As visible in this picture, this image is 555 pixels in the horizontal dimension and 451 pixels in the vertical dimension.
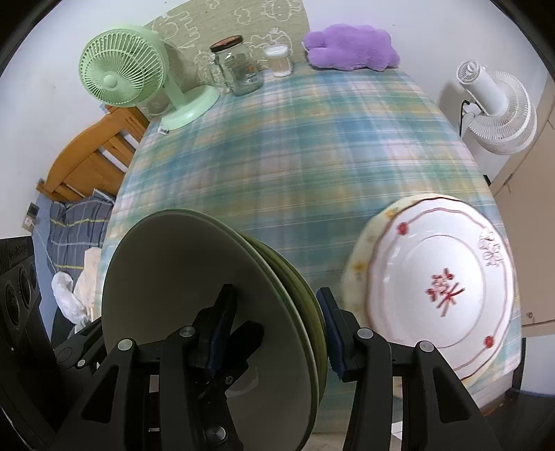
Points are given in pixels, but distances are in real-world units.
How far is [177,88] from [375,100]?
1.461 feet

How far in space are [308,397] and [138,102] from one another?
1.774ft

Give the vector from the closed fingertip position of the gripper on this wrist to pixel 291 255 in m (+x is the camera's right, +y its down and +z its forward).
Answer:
(0.016, -0.017, 0.110)

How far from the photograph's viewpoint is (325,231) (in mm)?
240

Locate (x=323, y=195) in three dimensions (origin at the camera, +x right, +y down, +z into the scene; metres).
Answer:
(0.059, -0.052, 0.258)

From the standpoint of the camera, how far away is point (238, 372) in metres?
0.09

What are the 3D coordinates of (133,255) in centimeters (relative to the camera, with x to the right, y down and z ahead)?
(-8.1, 1.0, 10.1)

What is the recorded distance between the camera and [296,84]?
376 mm

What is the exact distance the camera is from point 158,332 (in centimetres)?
11.9

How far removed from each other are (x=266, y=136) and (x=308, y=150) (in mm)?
82

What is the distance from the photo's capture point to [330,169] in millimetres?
271

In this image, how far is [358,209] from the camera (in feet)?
0.79

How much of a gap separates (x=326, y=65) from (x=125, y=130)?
67.4 centimetres

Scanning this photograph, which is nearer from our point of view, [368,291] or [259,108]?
[368,291]

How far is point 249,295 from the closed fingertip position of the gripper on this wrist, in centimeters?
2.4

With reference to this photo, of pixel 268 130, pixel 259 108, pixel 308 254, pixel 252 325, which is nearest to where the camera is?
pixel 252 325

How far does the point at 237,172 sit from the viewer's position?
0.31 meters

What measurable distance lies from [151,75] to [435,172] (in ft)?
1.66

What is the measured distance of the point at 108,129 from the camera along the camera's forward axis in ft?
1.63

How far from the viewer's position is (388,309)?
0.507 feet

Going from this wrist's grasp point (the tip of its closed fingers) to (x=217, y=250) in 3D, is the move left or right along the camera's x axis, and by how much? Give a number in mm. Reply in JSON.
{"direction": "left", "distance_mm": 32}

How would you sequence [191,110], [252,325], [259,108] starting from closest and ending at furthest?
1. [252,325]
2. [259,108]
3. [191,110]

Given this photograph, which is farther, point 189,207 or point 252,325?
point 189,207

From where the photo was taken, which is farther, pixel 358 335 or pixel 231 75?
pixel 231 75

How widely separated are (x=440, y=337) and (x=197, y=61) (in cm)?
72.4

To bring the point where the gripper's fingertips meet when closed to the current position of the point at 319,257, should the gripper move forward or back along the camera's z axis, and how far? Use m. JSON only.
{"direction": "forward", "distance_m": 0.101}

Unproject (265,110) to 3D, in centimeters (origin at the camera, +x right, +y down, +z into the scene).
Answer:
(-2.0, -24.4, 35.8)
